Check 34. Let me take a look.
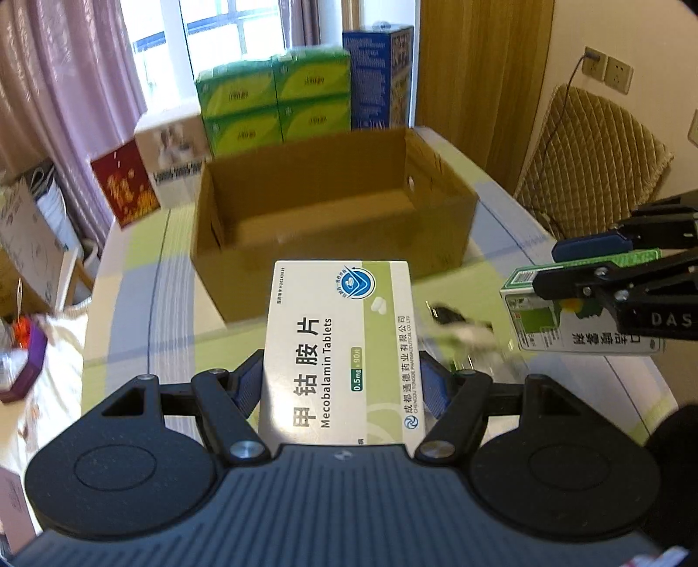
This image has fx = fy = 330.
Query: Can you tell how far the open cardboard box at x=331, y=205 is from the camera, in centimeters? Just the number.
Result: 54.3
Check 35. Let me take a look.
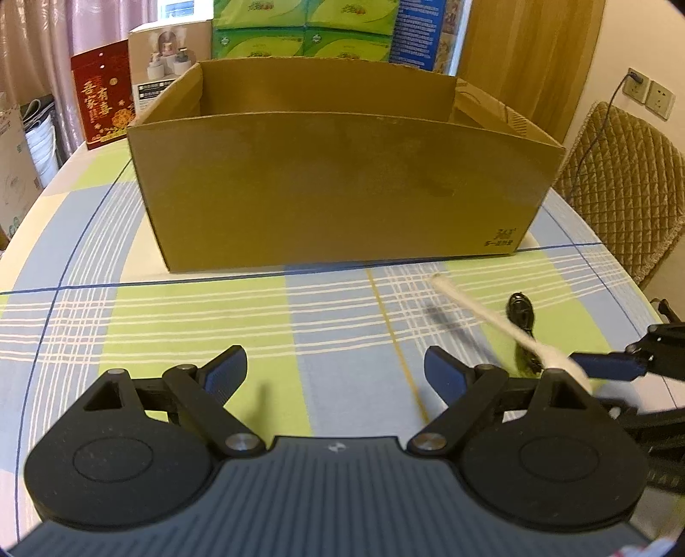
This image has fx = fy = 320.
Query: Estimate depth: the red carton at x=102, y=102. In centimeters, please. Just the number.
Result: 32.9
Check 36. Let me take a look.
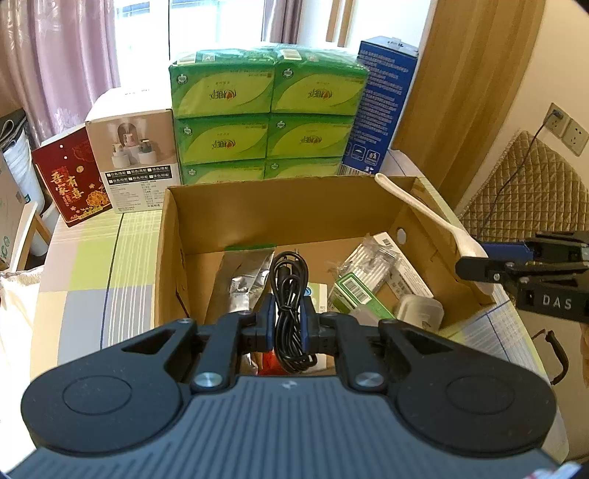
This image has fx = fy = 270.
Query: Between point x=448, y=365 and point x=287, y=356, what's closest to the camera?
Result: point x=448, y=365
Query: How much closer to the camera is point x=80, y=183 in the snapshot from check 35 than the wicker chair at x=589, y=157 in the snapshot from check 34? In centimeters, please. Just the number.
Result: 35.1
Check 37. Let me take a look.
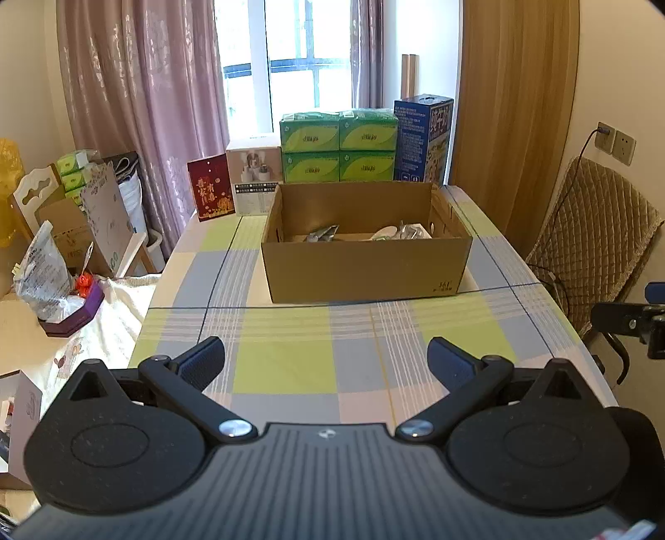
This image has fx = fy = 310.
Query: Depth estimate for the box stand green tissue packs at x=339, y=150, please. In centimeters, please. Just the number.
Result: 66.6
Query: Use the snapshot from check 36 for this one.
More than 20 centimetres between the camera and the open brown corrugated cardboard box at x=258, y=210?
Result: yep
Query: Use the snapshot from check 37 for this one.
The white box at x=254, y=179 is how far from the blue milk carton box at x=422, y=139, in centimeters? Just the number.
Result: 40.7
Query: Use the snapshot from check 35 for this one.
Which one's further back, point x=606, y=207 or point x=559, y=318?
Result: point x=606, y=207
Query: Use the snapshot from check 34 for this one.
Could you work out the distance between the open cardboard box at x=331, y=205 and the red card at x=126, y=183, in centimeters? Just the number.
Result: 38.4
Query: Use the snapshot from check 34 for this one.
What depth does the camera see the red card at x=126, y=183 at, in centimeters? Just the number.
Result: 47.9
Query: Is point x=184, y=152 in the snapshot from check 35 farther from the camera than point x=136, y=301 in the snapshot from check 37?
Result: nope
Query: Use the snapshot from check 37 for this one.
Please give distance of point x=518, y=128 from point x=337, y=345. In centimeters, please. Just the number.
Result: 81.7
